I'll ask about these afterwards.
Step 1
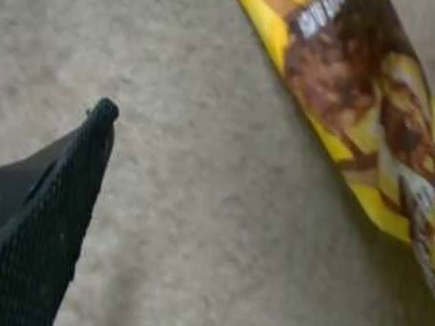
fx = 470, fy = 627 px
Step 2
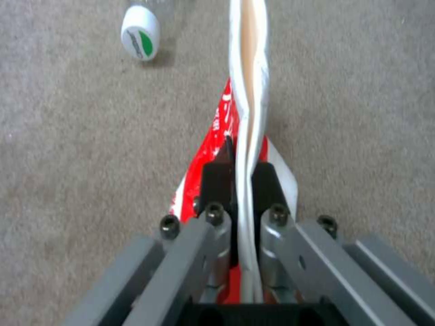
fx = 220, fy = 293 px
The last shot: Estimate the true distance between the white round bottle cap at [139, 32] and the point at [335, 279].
7.7 inches
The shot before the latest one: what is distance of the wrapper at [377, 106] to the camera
6.6 inches
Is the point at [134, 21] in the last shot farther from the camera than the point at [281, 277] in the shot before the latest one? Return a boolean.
true
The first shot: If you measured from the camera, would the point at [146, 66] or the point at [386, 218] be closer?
the point at [386, 218]
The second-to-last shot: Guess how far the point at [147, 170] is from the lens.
6.7 inches
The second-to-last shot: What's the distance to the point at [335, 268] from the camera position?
6.2 inches
